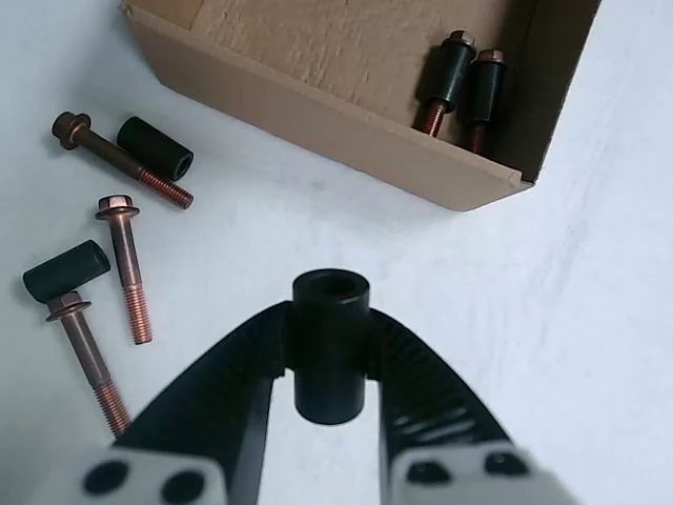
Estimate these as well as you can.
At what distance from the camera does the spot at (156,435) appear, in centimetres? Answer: 8.5 cm
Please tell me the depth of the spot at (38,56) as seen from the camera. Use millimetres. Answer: 250 mm
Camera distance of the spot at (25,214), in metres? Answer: 0.241 m
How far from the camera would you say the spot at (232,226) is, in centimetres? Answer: 25.5 cm
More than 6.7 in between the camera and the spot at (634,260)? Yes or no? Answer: Yes
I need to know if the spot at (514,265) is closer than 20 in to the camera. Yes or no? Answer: Yes
